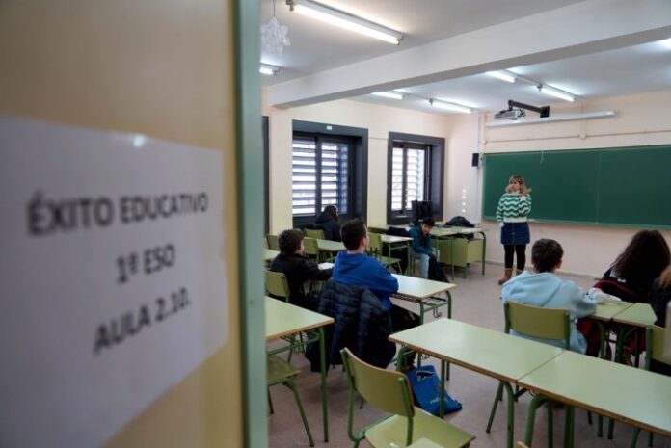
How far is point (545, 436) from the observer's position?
248 cm

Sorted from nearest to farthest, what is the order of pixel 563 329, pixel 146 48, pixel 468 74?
pixel 146 48 → pixel 563 329 → pixel 468 74

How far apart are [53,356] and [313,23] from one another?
373 centimetres

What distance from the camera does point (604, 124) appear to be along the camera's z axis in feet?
21.7

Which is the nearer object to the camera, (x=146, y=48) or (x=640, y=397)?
(x=146, y=48)

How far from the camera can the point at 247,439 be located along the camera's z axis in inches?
26.5

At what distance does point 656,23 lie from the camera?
292cm

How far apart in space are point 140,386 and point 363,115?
23.0ft

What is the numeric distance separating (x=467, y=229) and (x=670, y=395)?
5630 millimetres

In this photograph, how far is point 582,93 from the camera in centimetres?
637

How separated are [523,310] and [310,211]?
4550 mm

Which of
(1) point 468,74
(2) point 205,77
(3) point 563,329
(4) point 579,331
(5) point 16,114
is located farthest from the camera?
(1) point 468,74

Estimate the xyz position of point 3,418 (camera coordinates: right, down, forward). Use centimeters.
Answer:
(-25, 15, 32)

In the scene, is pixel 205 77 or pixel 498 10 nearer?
pixel 205 77

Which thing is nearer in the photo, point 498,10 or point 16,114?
point 16,114

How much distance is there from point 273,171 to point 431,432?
4675 mm

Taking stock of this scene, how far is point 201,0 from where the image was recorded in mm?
574

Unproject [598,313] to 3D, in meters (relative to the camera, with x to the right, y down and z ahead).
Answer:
(1.56, 0.53, 2.57)

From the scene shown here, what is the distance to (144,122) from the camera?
46 cm

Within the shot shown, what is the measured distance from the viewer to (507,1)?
10.6 feet

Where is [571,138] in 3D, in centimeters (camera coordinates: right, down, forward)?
(378, -138, 695)

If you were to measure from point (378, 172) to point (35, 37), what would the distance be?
23.5 feet

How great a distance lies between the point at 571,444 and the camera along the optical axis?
74.6 inches
